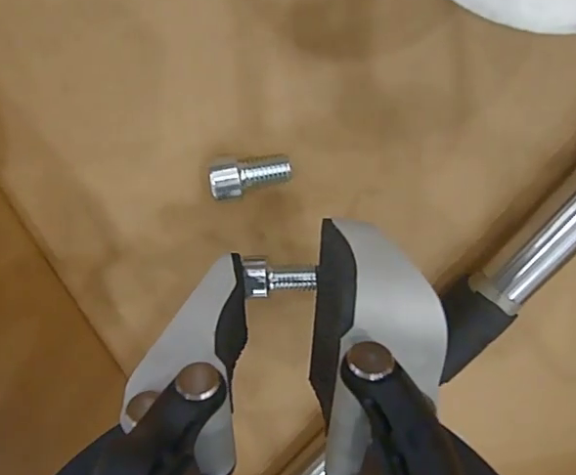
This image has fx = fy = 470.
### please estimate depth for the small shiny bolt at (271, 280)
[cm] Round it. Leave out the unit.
14

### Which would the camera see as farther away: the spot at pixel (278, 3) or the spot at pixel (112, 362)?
spot at pixel (112, 362)

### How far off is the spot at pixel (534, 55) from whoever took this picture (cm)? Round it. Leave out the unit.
11

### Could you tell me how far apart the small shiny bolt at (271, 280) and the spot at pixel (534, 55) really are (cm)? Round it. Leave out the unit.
9

